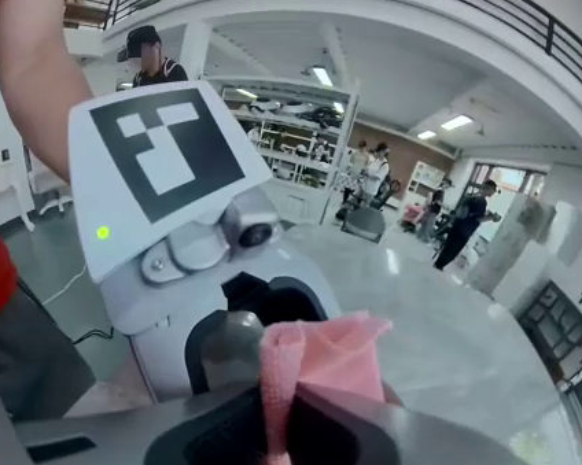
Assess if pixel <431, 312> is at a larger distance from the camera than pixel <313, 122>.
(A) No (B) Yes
(A)
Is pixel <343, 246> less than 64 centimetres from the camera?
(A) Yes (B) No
(A)
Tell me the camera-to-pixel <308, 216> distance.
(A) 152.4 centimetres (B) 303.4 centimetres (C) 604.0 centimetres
(B)
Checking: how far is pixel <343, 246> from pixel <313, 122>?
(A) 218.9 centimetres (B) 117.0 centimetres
(A)
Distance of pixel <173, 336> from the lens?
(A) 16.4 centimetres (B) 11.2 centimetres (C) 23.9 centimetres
(B)
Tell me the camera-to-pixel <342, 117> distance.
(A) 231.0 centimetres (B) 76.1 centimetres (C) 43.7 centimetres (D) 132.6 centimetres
(A)
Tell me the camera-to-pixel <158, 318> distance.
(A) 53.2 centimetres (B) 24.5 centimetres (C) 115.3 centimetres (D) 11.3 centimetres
(D)
